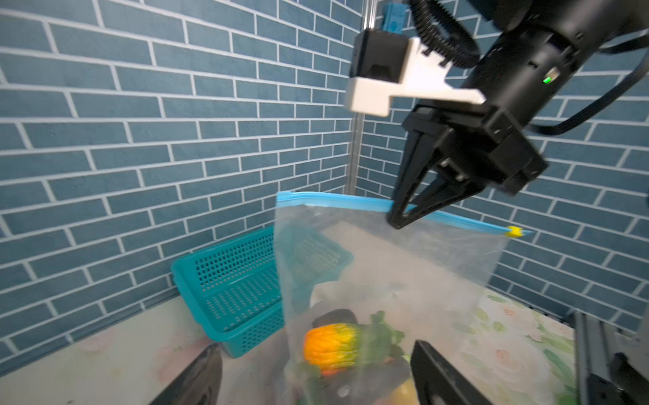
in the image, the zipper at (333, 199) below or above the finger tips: above
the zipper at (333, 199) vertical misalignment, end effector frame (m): up: 0.020
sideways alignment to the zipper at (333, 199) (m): right: 0.016
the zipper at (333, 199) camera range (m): 0.182
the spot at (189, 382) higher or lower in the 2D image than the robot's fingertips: lower
